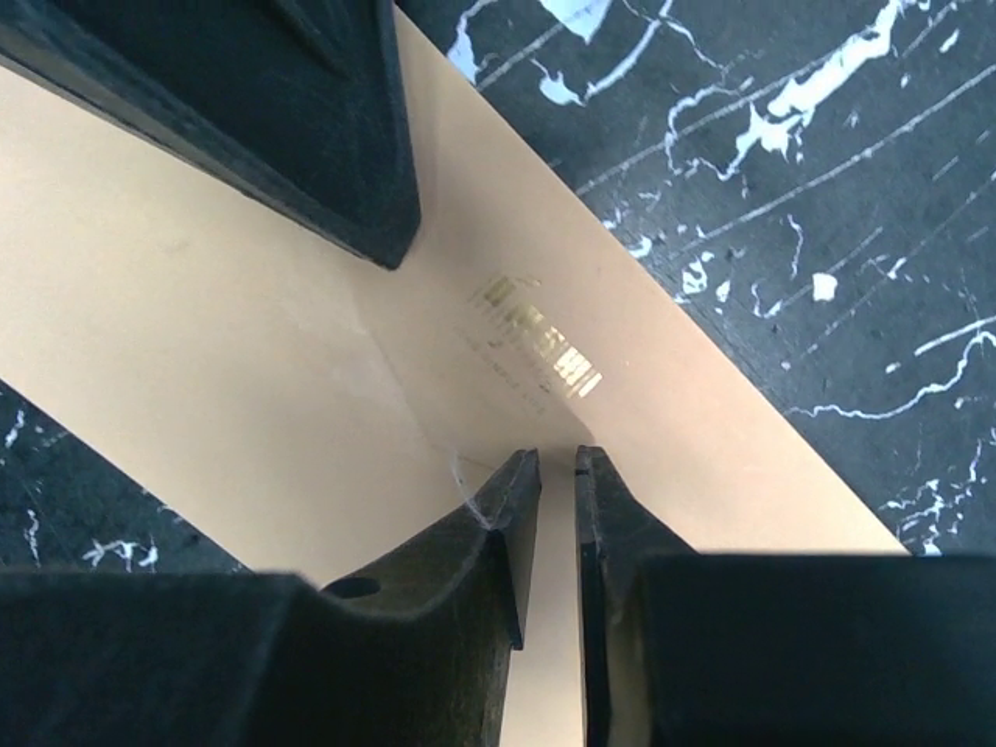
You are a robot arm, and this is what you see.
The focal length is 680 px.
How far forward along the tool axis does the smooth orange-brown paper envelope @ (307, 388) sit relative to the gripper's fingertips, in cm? 0.9cm
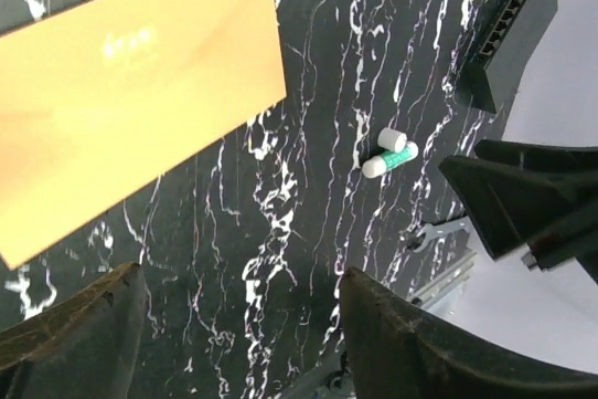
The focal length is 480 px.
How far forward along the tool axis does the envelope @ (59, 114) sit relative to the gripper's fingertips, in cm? 11.3cm
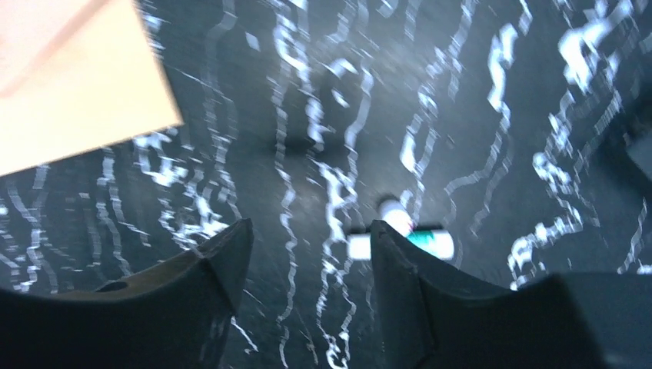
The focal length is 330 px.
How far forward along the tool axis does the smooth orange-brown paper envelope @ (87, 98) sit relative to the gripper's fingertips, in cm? 11.7cm
